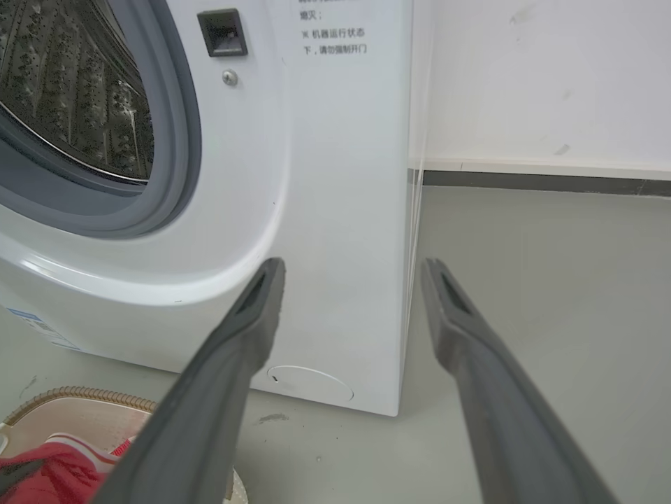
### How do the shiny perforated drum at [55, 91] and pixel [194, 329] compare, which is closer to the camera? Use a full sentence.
Between the shiny perforated drum at [55, 91] and pixel [194, 329], the one that comes first in depth is pixel [194, 329].

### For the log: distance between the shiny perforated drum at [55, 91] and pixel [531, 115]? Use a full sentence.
Pixel [531, 115] lies at a distance from the shiny perforated drum at [55, 91] of about 85.1 centimeters.

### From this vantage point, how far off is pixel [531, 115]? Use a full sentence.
From the viewpoint of this photo, pixel [531, 115] is 68.9 centimeters away.

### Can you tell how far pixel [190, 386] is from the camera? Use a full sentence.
The camera is separated from pixel [190, 386] by 6.9 centimeters.

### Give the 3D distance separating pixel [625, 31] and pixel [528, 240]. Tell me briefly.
Straight-line distance, pixel [625, 31] to pixel [528, 240]: 39.7 centimeters.

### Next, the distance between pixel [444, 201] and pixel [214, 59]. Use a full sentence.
As the crow flies, pixel [444, 201] to pixel [214, 59] is 70.2 centimeters.

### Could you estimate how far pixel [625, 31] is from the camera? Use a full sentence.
The range from the camera to pixel [625, 31] is 54.9 centimeters.

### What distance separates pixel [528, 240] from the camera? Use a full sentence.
Looking through the camera, pixel [528, 240] is about 69.3 centimeters away.

